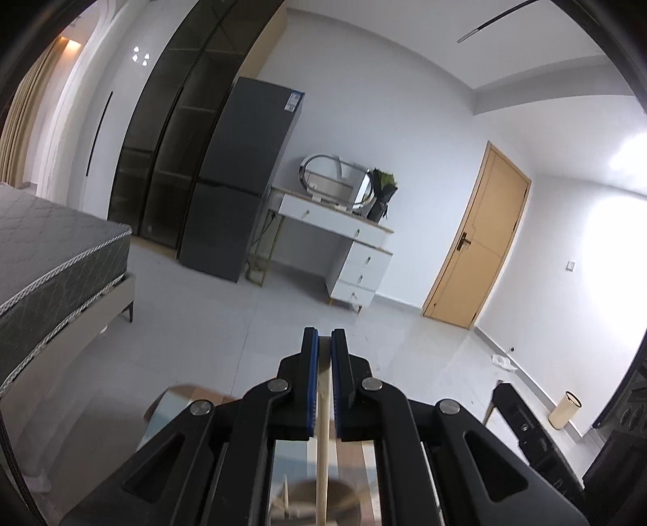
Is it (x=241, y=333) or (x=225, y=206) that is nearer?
(x=241, y=333)

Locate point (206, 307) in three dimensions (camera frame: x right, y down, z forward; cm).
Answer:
(-65.7, 17.9, 129.3)

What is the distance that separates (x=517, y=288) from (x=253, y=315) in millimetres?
2833

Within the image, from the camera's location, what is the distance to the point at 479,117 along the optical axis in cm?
185.9

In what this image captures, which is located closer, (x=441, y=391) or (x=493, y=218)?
(x=441, y=391)

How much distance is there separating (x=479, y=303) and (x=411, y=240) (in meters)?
1.372

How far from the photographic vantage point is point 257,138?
1.362 m

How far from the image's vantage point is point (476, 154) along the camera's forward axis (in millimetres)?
2021

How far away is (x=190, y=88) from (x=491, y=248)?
3334 millimetres

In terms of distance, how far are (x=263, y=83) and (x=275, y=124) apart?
331mm

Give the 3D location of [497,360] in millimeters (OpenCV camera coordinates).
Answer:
(1831, 881, 2025)

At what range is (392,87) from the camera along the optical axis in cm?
173.2

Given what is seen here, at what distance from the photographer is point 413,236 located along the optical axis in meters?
2.282

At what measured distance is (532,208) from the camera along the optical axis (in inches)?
86.08

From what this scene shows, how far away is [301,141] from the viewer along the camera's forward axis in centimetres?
186.8

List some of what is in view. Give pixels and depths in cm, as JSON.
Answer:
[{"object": "wooden chopstick", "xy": [323, 444], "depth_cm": 10.9}]

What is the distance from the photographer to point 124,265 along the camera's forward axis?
2.540ft

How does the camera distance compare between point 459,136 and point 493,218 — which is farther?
point 493,218
